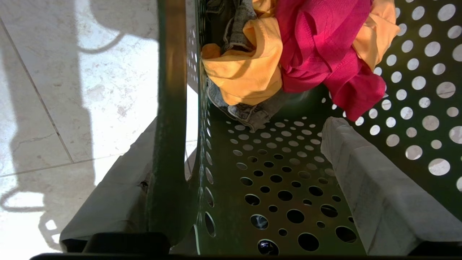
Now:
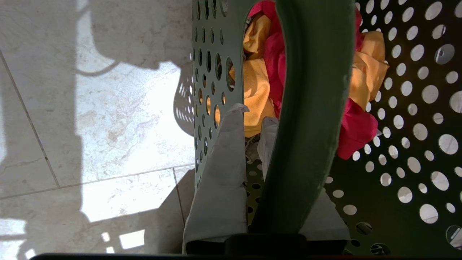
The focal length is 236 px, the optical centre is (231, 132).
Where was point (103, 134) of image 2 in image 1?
[112, 109]
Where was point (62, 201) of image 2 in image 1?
[77, 176]
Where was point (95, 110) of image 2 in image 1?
[103, 84]
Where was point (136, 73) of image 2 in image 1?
[143, 44]
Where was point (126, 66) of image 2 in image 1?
[132, 37]
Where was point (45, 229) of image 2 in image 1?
[63, 202]
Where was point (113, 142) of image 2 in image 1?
[123, 117]
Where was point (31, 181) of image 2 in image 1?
[46, 156]
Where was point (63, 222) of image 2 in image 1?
[79, 196]
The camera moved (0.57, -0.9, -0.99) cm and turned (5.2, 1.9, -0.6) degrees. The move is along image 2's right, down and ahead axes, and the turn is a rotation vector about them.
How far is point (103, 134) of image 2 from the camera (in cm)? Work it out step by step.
Match in image 1: (112, 109)
Lens distortion: small
Without the rotation = (112, 109) rotated by (-5.2, -1.9, 0.6) degrees = (103, 129)
Shift in y = 129 - 134 = -5 px, too small to triangulate
Estimated depth: about 39.5 cm
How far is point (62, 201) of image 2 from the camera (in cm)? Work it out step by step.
Match in image 1: (77, 176)
Lens distortion: small
Without the rotation = (77, 176) rotated by (-5.2, -1.9, 0.6) degrees = (62, 198)
Shift in y = 198 - 201 = -3 px, too small to triangulate
Estimated depth: about 41.9 cm
